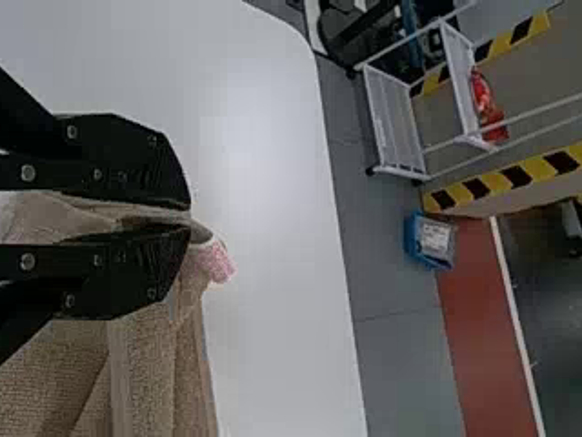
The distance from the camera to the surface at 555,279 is 324.3 cm.
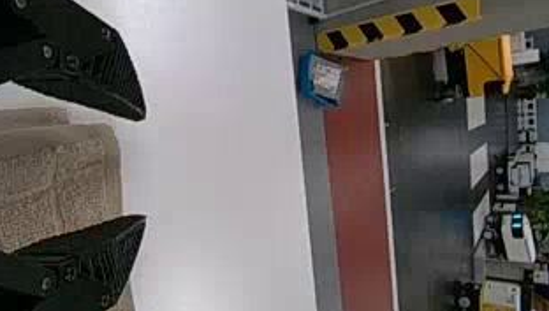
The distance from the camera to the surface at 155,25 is 28.2 cm.
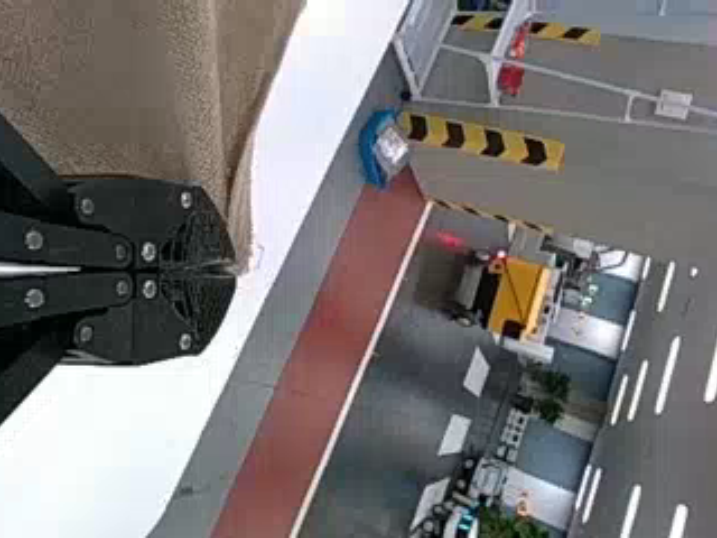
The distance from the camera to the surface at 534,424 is 1413.7 cm.
